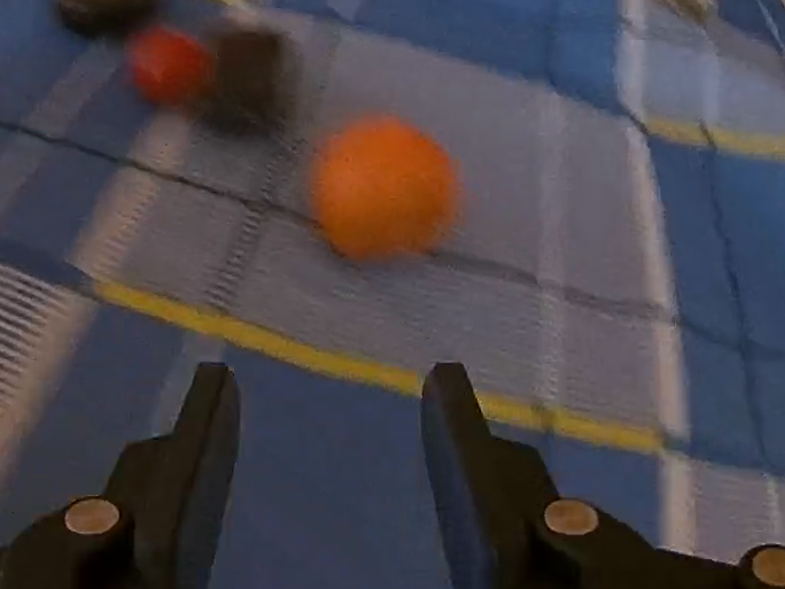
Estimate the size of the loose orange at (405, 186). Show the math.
Actual size ~ 4.2 cm
Edge pixels: (309, 191), (460, 184)
Apparent size = sqrt((460 - 309)**2 + (191 - 184)**2) = 151 px
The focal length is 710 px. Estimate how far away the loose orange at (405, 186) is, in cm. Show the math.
Distance from the camera = focal length * actual size / apparent size = 710 * 4.2 / 151 = 19.7 cm
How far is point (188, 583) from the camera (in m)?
0.07
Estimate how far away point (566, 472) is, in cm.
16.5
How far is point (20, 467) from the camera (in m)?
0.14
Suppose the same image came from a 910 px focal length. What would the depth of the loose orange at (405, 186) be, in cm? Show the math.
Distance from the camera = focal length * actual size / apparent size = 910 * 4.2 / 151 = 25.3 cm
